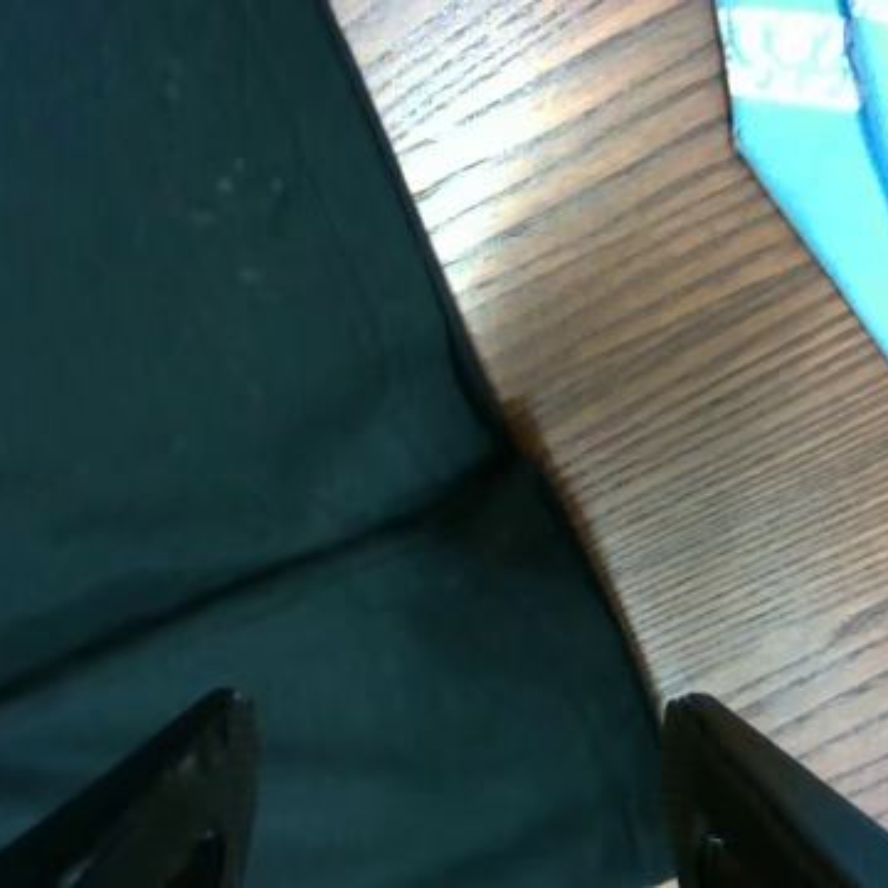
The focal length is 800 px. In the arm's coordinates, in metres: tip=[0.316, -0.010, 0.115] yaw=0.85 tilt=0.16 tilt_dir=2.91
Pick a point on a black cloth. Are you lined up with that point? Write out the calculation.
Black cloth: at (99, 469)
Going straight down, the gripper lands at: (493, 440)
Gap right in the image ≈ -0.112 m
Gap up in the image ≈ -0.013 m
Image right, in the arm's axes = (cos(yaw), sin(yaw)) = (cos(0.85), sin(0.85)) = (0.660, 0.751)
Image up, in the arm's axes = (-sin(yaw), cos(yaw)) = (-0.751, 0.660)
Move = gap right × image right + gap up × image up = -0.112 × (0.660, 0.751) + (-0.013) × (-0.751, 0.660) = (-0.064, -0.093) m
Target = tip + move = (0.316, -0.010) + (-0.064, -0.093) = (0.252, -0.103) m
Length of the move = √((-0.064)² + (-0.093)²) = 0.113 m
Lined up (within 0.02 m)? 0.113 ≥ 0.02, so no
